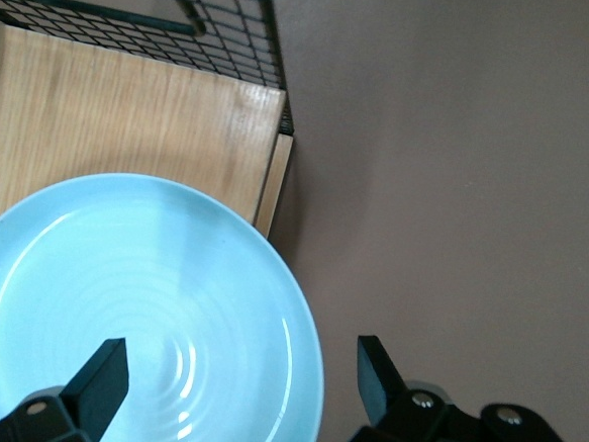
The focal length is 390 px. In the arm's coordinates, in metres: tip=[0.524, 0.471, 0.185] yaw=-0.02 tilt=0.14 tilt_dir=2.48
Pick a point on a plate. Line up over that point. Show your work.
Plate: pixel (134, 257)
Going straight down, the gripper lands at: (248, 328)
Offset right in the picture ≈ -0.055 m
Offset up in the picture ≈ 0.033 m
Picture right, in the arm's axes = (cos(yaw), sin(yaw)) = (cos(-0.02), sin(-0.02)) = (1.000, -0.020)
Picture up, in the arm's axes = (-sin(yaw), cos(yaw)) = (0.020, 1.000)
Move = offset right * picture right + offset up * picture up = -0.055 * (1.000, -0.020) + 0.033 * (0.020, 1.000) = (-0.054, 0.034) m
New position = tip + move = (0.524, 0.471) + (-0.054, 0.034) = (0.470, 0.505) m
Distance to move = sqrt((-0.054)^2 + 0.034^2) = 0.064 m
Lined up before the move (within 0.02 m)? 0.064 >= 0.02, so no
